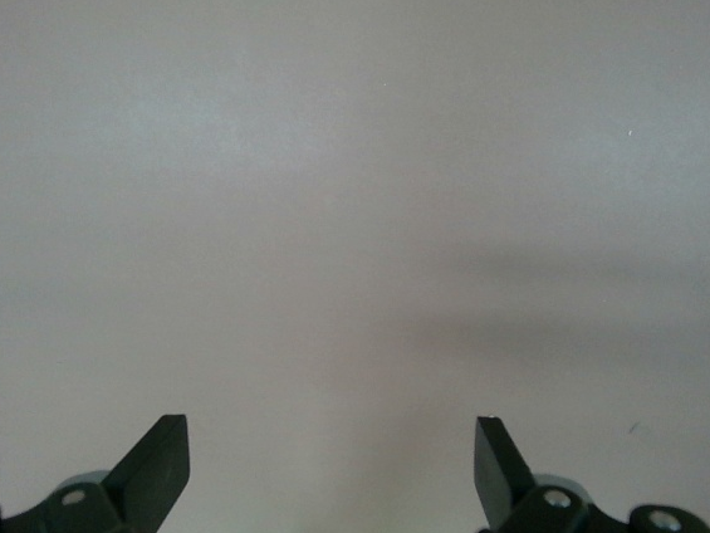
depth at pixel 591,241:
59.6 cm
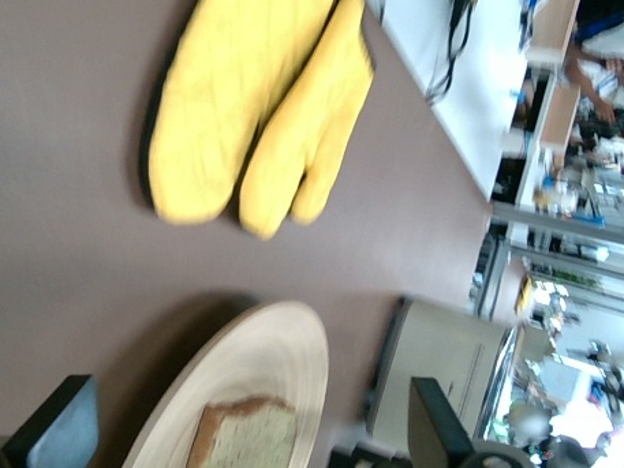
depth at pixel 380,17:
55.4 cm
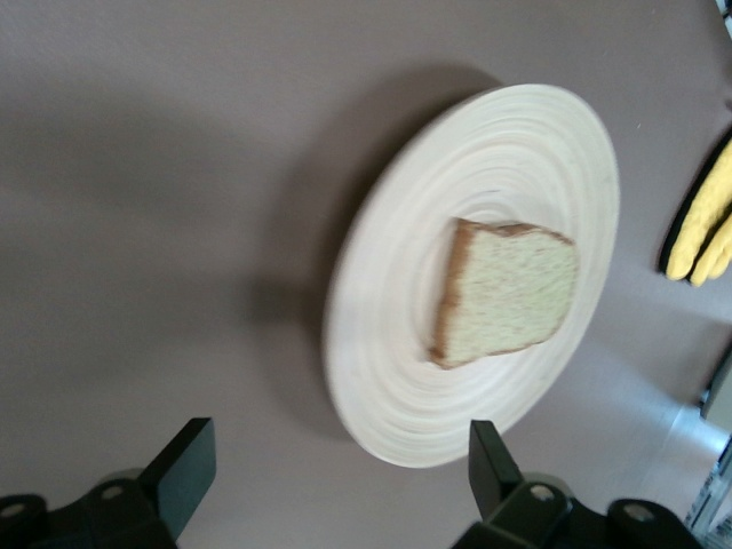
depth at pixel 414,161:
26.0 cm
